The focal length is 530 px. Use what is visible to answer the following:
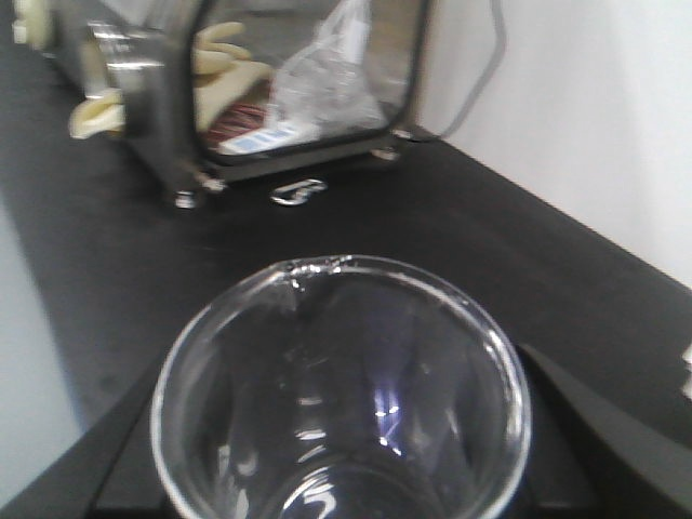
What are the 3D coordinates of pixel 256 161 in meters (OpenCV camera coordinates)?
(-0.128, -0.116, 0.764)

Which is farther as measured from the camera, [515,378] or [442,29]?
[442,29]

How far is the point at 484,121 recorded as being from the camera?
986 millimetres

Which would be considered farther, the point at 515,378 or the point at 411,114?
the point at 411,114

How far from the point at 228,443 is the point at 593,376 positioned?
570 mm

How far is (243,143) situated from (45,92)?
0.480 meters

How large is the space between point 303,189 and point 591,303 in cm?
43.3

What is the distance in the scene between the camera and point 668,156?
74.3cm

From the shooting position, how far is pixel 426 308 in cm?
11.6

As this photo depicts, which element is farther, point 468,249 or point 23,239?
point 468,249

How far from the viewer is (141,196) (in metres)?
0.764

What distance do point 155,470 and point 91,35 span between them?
2.606ft

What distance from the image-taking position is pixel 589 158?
2.752ft

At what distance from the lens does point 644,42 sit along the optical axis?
0.729m

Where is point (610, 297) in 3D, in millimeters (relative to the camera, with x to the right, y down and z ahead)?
(345, 71, 709)

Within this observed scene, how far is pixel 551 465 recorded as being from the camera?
85 mm

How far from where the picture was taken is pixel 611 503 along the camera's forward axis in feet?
0.251
